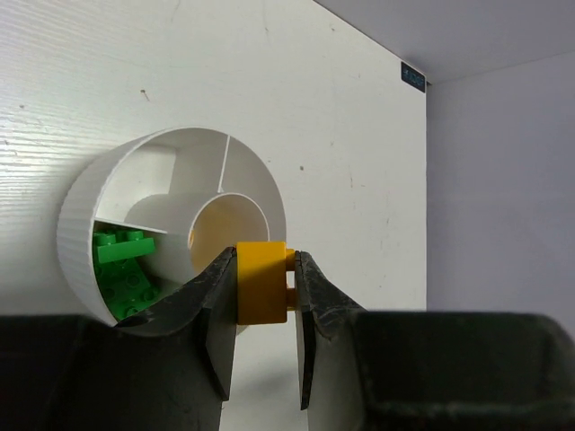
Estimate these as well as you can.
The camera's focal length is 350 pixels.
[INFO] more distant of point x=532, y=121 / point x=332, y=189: point x=532, y=121
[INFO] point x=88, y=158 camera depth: 0.264 m
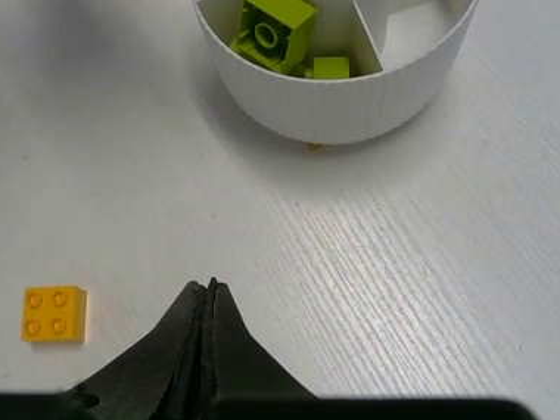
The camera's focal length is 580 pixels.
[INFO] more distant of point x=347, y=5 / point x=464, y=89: point x=464, y=89
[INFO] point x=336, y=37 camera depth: 0.309 m
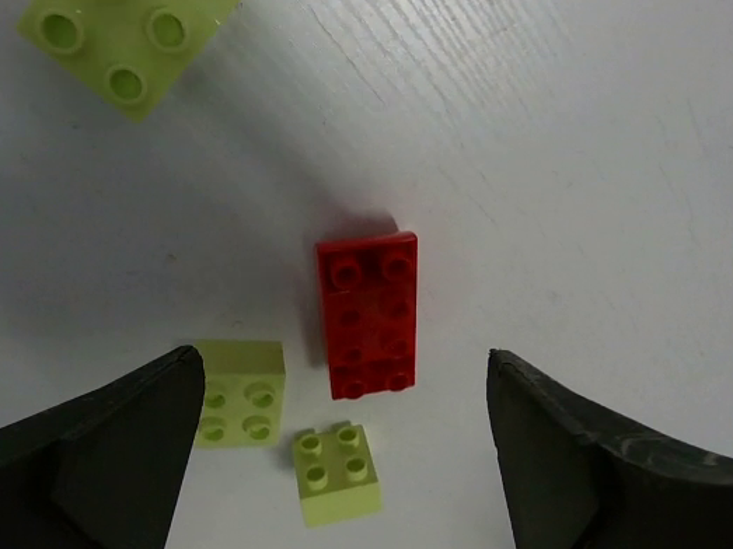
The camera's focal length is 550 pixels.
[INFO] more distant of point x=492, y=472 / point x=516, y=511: point x=492, y=472
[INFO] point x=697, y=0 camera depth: 0.172 m
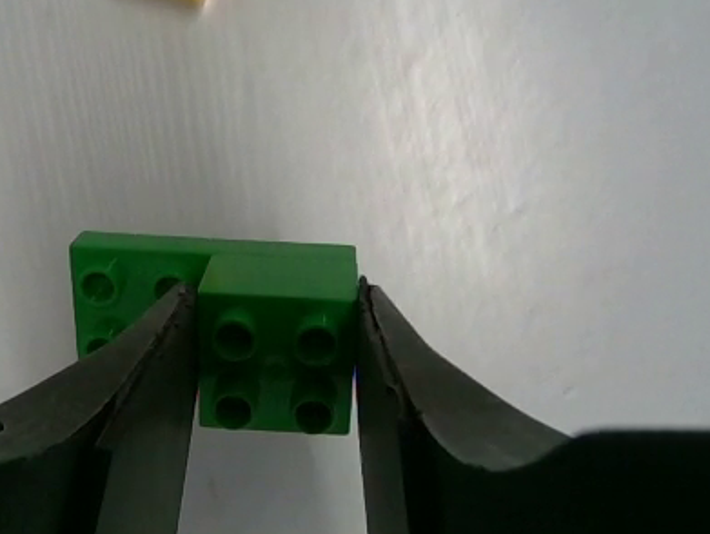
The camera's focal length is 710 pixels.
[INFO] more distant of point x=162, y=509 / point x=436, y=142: point x=436, y=142
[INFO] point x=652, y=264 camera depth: 0.250 m
